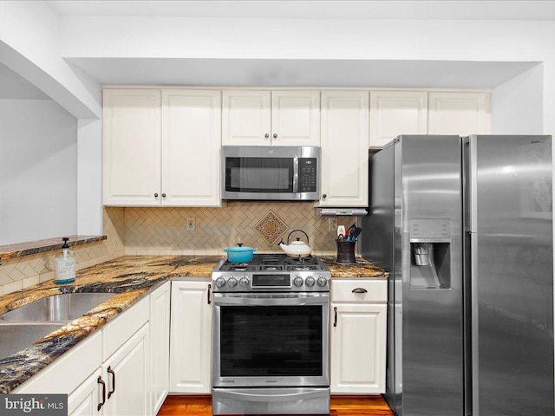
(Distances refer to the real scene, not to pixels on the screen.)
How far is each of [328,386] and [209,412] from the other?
81 centimetres

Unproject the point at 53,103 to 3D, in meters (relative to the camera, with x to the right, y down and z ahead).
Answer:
(-2.06, -0.96, 3.01)

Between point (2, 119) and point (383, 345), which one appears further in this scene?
point (2, 119)

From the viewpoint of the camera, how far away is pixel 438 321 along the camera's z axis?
196 centimetres

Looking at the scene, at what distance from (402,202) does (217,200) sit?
1379 mm

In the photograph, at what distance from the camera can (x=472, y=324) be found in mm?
1942

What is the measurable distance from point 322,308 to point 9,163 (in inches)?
120

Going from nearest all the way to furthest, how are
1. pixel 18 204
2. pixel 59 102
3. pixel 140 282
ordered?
pixel 140 282 → pixel 59 102 → pixel 18 204

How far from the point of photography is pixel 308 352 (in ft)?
7.02

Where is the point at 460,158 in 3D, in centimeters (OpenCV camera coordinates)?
(110, -30, 197)

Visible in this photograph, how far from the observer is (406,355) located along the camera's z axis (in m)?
1.98

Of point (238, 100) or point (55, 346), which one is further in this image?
point (238, 100)

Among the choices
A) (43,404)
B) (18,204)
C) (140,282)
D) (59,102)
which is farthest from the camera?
(18,204)

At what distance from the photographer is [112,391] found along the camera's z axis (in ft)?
4.65

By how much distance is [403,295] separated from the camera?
6.49 feet

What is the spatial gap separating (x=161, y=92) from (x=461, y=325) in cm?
266

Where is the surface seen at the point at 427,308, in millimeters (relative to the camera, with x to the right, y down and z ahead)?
(899, 602, 1969)

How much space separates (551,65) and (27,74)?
3.38m

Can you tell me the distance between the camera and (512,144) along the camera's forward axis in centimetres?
193

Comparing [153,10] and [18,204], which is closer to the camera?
[153,10]

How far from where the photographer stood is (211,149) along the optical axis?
2580 millimetres

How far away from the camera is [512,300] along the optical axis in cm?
193

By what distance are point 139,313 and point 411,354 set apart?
5.23 feet
